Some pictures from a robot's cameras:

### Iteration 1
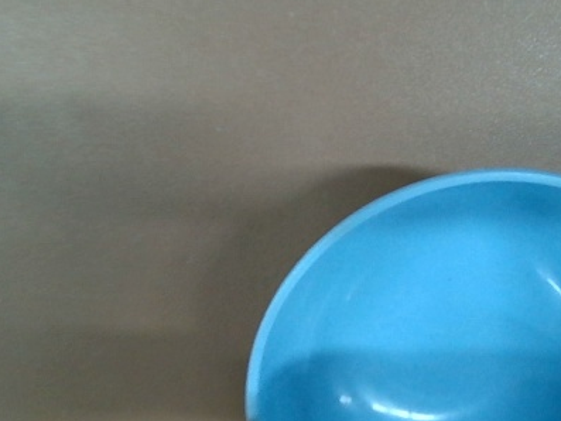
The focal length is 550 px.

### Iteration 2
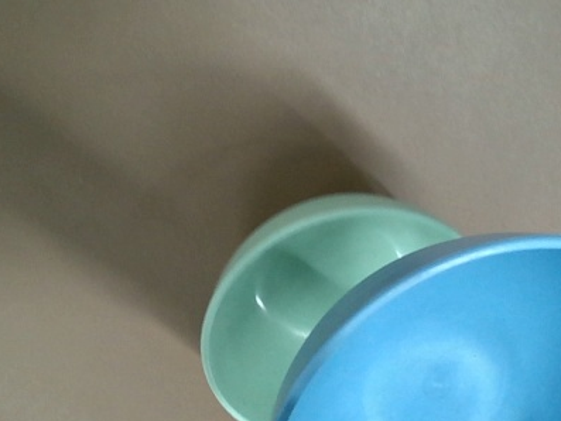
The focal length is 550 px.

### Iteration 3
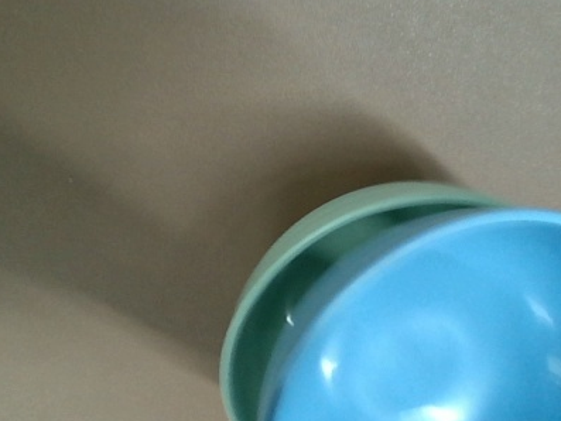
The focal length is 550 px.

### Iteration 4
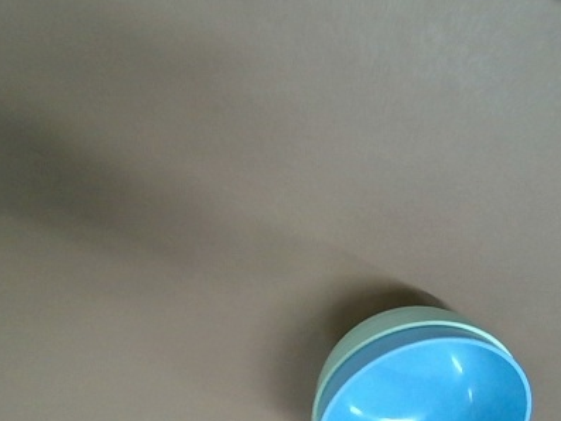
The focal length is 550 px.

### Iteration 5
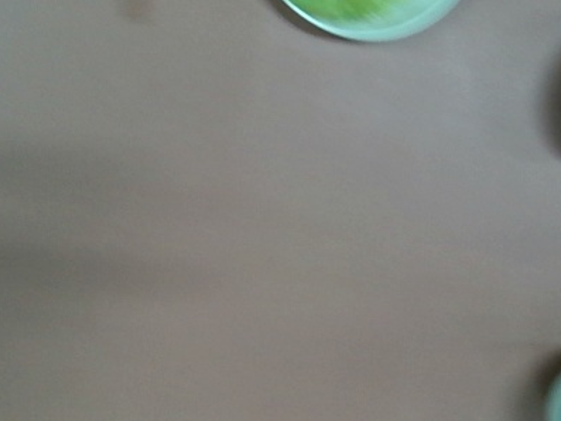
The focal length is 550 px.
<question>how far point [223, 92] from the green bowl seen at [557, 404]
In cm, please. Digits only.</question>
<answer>45.7</answer>
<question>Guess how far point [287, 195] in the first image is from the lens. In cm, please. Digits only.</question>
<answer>20.1</answer>
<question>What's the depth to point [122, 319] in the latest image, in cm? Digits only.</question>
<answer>51.6</answer>
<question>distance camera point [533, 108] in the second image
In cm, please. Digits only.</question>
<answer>26.1</answer>
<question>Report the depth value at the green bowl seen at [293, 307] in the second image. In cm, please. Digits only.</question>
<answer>27.8</answer>
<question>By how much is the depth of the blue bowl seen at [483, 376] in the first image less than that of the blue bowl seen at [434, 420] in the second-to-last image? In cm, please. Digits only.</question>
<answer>16.4</answer>
